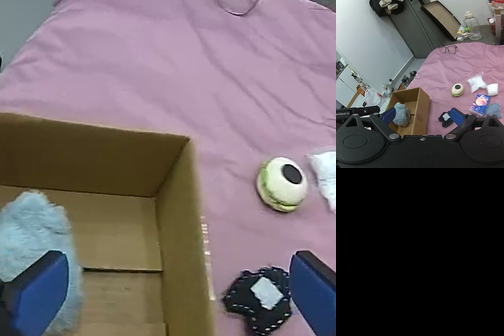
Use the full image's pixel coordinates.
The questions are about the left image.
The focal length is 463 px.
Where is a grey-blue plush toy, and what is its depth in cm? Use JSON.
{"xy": [28, 241], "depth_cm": 27.9}
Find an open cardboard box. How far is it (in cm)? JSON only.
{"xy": [186, 207], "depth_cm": 33.9}
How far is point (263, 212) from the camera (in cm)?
44.8
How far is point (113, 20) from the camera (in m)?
0.549
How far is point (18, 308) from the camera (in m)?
0.100
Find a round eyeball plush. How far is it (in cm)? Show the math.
Position in the image: (282, 183)
Edges: (257, 172), (305, 196)
Size in the image = √((305 − 257)² + (196 − 172)²) = 54 px
True size ≈ 5.4 cm
Distance = focal length × true size ÷ size in the image = 463 × 5.4 ÷ 54 = 46.3 cm
